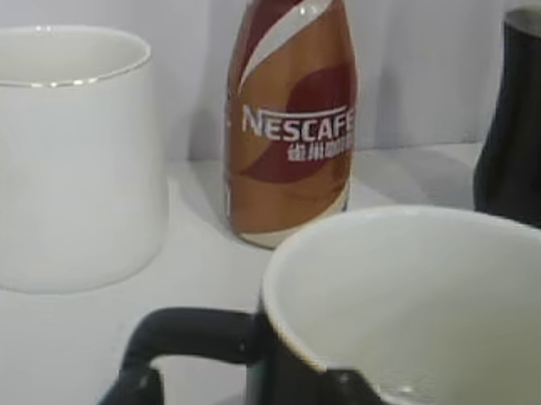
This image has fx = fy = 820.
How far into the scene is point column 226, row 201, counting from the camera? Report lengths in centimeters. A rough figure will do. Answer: I'd say 37 cm.
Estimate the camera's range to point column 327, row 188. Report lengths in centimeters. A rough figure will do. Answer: The depth is 35 cm.
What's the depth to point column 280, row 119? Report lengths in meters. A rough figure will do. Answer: About 0.33 m from the camera.
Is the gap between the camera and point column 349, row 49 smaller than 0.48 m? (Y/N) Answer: Y
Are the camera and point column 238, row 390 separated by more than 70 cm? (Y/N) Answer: N
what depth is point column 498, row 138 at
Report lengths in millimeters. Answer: It's roughly 356 mm from the lens.
